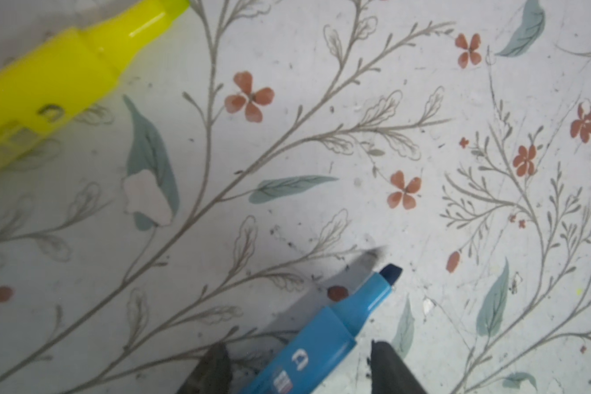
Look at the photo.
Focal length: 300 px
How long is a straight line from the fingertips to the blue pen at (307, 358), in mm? The fingertips are 4mm from the blue pen at (307, 358).
